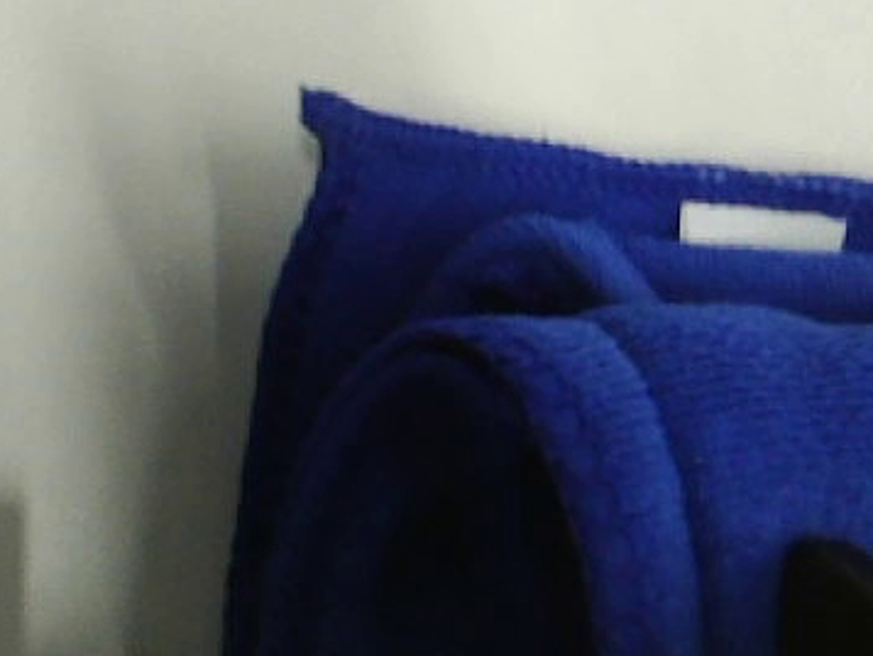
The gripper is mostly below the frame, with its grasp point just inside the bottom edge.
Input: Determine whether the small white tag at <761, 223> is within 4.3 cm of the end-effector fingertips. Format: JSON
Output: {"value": false}
